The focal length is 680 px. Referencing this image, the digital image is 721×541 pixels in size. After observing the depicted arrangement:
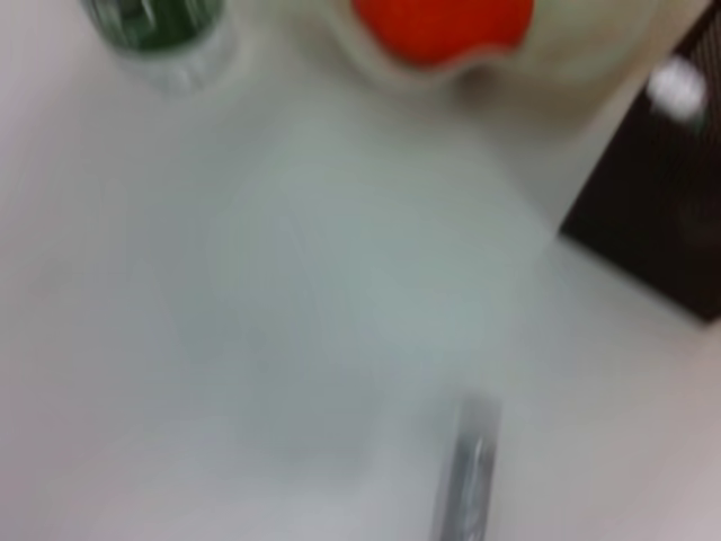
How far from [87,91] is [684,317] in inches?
11.41

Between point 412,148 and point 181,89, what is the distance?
11.5 centimetres

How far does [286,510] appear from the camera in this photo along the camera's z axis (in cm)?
25.8

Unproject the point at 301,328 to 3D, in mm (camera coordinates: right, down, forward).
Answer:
(-28, 24, 285)

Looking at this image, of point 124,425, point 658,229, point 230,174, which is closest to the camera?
point 658,229

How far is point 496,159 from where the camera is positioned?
31.2 centimetres

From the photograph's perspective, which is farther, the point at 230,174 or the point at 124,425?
the point at 230,174

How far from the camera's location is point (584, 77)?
0.277m

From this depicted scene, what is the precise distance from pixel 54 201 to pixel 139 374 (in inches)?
3.70

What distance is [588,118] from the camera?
1.043ft

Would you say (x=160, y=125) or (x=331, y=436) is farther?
(x=160, y=125)

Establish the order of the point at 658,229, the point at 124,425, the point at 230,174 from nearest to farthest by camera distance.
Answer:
the point at 658,229 → the point at 124,425 → the point at 230,174

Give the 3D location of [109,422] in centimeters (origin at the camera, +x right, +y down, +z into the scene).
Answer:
(-10.3, 6.0, 27.4)

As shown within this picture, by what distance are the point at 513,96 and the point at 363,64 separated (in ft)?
0.276

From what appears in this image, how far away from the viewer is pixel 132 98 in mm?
332

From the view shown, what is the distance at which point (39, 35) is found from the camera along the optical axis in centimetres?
34.8

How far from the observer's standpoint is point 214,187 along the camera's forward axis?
0.311 metres

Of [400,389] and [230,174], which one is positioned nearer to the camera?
[400,389]

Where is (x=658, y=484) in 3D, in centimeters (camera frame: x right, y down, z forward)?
(10.8, 7.9, 25.6)

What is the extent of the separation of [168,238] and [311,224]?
0.208 feet

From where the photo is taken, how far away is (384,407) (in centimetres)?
27.1

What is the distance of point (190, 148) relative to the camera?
32.0cm

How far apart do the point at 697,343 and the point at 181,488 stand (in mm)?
210
